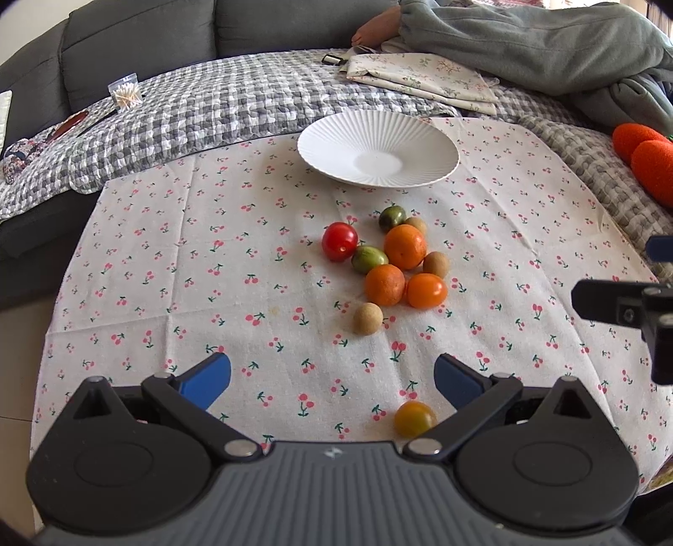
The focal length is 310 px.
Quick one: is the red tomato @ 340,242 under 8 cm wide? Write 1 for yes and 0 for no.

1

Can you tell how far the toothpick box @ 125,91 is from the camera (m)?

0.485

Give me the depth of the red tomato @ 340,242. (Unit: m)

0.297

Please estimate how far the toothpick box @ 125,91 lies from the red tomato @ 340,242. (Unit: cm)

63.5

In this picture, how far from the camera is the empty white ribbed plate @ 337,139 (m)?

0.423

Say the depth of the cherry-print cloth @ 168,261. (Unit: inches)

12.8

